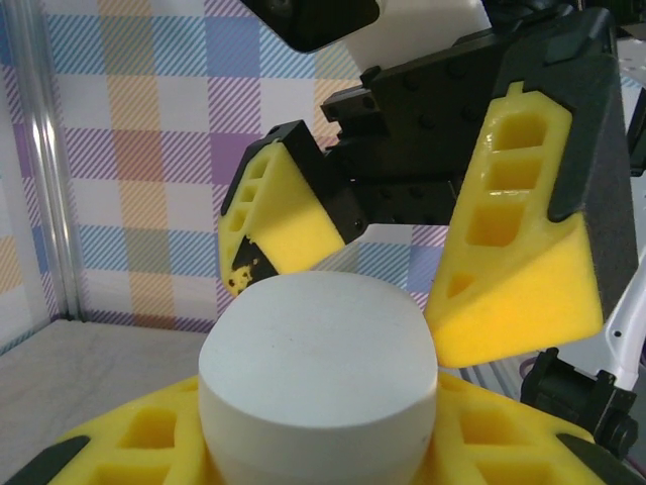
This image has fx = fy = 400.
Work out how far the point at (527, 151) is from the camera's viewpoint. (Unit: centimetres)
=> 8.4 cm.
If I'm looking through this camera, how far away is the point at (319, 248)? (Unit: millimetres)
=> 171 mm.
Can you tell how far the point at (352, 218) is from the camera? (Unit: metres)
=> 0.186 m.
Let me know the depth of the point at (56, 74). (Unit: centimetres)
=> 66.5 cm.
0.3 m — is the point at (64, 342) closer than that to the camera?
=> Nope.
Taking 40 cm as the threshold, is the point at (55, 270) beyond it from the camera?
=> Yep.
